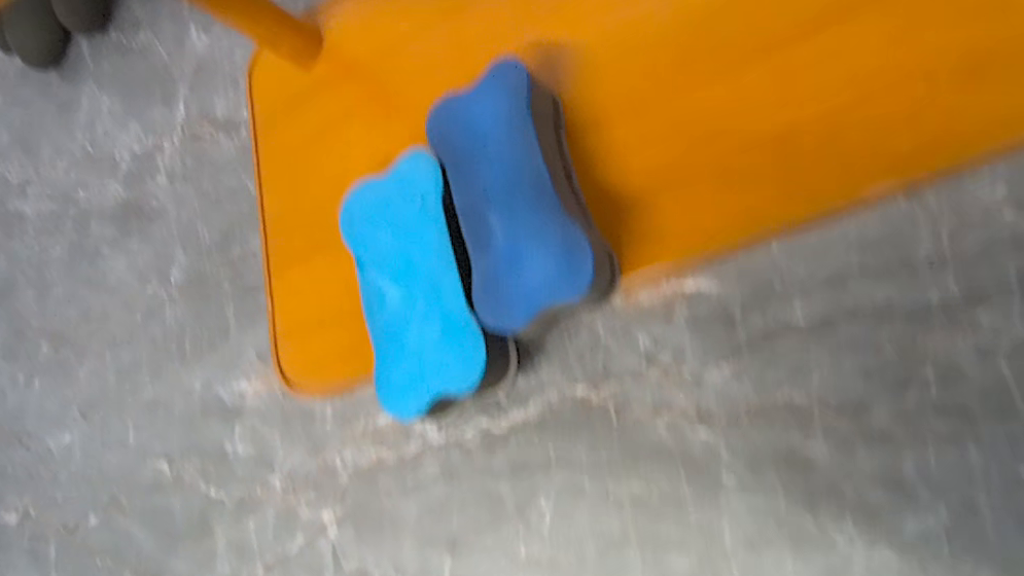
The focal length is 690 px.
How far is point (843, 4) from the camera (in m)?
0.186
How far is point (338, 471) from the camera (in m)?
0.236
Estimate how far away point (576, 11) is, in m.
0.219
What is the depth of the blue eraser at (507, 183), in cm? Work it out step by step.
Physical size ≈ 6.7 cm
Opposite edges: (473, 86), (553, 312)
Size in pixels = √((553 − 473)² + (312 − 86)²) = 240 px
Distance = focal length × physical size ÷ size in pixels = 690 × 6.7 ÷ 240 = 19.3 cm
